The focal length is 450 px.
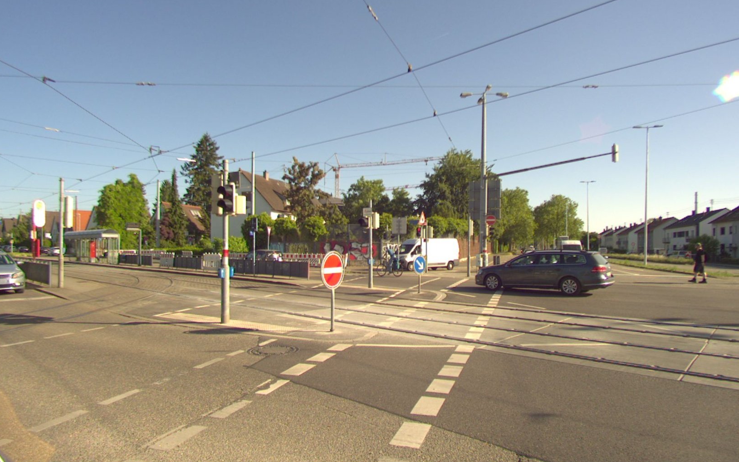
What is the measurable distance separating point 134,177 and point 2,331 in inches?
2905

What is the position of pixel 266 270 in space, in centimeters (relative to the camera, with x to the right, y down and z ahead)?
(-541, 201, 2358)

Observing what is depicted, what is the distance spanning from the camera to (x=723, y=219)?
257 feet

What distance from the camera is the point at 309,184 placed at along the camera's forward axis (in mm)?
45152

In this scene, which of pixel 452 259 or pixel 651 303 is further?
pixel 452 259

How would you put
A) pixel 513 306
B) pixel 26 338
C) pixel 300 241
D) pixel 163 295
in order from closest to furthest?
pixel 26 338 < pixel 513 306 < pixel 163 295 < pixel 300 241

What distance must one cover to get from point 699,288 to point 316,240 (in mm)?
27797

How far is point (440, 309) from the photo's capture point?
11663 millimetres

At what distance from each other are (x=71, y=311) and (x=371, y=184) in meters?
65.3

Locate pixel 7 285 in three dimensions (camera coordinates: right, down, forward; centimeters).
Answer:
(-1192, 175, 1477)

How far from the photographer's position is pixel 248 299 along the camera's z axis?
1408 centimetres

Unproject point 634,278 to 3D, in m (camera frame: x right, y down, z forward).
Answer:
(8.51, 1.49, 14.56)

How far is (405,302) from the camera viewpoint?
43.9 feet

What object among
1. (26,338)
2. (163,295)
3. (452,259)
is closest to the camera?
(26,338)

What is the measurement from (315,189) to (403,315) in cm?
3625

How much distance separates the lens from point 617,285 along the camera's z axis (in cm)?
1414

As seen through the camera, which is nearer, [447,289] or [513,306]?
[513,306]

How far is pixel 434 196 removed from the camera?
6108 cm

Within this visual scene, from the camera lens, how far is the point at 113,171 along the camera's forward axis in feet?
71.2

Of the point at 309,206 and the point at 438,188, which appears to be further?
the point at 438,188

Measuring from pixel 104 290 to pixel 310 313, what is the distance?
10510mm

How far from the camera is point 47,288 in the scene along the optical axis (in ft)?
56.3

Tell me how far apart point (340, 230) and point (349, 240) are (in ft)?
20.2
